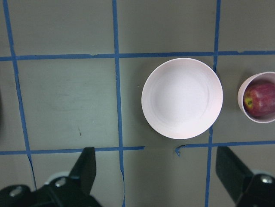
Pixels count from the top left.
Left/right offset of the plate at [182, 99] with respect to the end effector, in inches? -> Compared with the fingertips, the plate at [182, 99] sits off to the side by 3.3in right.
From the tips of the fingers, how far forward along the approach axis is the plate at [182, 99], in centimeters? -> The plate at [182, 99] lies ahead of the gripper tips, along the gripper axis, by 34.2cm.
